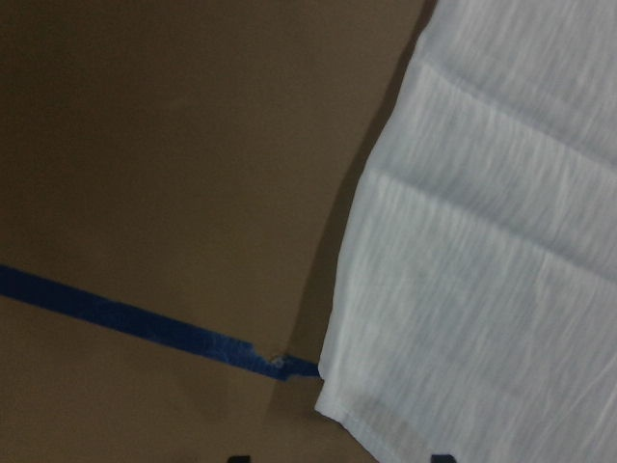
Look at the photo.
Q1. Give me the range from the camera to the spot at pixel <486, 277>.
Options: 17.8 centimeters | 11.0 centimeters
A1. 17.8 centimeters

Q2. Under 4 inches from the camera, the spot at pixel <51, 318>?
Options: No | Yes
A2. No

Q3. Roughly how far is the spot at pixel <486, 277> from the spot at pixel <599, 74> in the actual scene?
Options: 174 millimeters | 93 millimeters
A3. 93 millimeters

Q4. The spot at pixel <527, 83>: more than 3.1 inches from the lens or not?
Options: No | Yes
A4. Yes

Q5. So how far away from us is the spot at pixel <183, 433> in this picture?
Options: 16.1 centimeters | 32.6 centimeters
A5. 16.1 centimeters

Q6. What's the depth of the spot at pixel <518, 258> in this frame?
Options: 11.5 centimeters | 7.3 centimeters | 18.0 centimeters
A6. 18.0 centimeters

